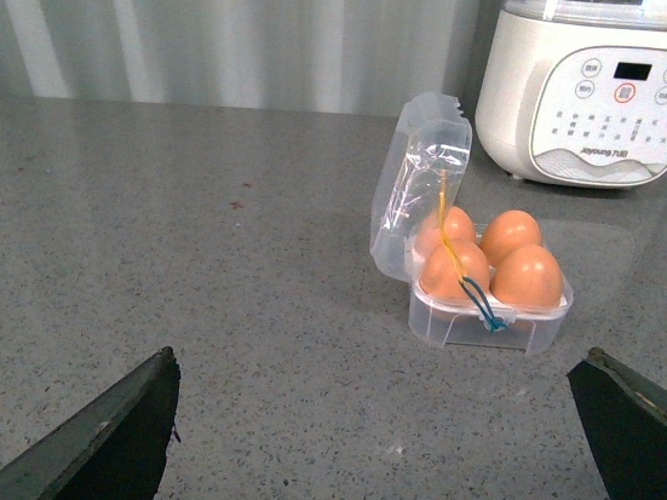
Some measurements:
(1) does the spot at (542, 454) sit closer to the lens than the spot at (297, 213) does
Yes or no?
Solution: Yes
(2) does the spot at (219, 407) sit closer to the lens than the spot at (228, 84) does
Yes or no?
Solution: Yes
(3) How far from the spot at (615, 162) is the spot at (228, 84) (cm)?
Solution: 53.6 centimeters
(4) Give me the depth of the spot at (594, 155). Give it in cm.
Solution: 48.2 centimeters
